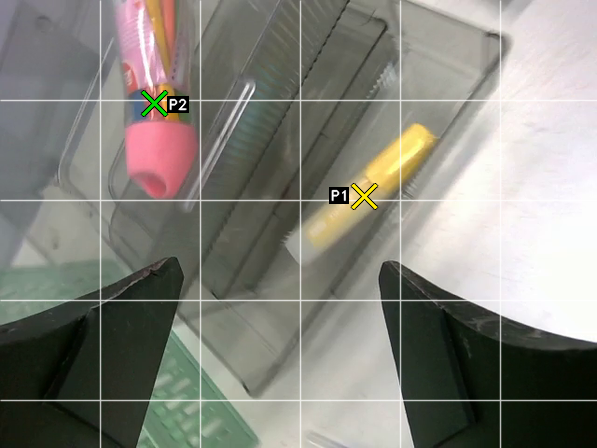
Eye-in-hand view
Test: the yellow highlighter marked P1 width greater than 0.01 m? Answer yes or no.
Yes.
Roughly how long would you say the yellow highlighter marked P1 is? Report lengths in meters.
~0.118 m.
